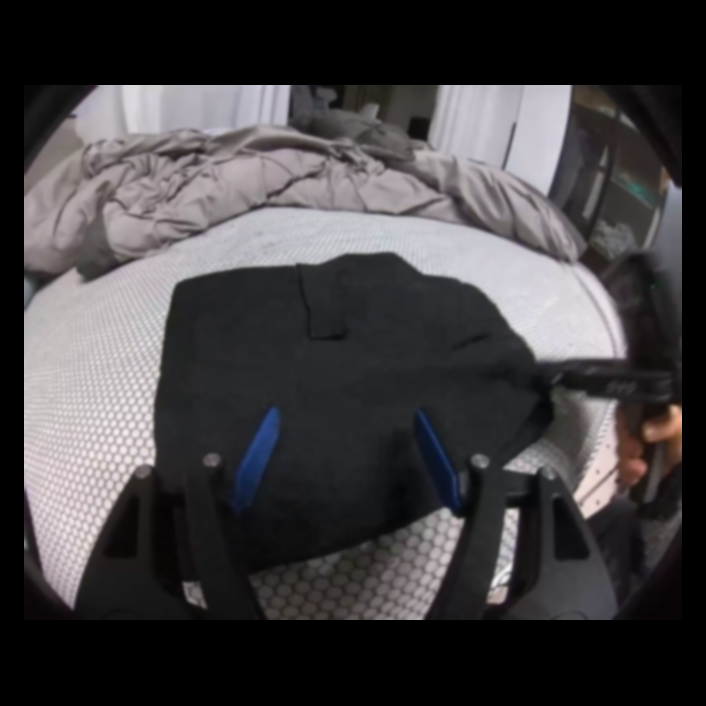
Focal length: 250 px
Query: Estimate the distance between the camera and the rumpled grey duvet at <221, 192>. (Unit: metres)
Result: 0.47
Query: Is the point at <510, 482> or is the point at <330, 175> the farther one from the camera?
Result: point at <330, 175>
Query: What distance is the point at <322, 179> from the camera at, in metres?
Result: 0.59
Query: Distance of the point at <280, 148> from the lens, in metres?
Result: 0.56
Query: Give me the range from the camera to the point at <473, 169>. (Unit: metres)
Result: 0.55
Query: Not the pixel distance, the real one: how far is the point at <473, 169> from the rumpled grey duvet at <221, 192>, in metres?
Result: 0.70
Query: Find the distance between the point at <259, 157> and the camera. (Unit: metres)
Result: 0.52
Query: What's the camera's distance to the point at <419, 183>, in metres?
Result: 0.58
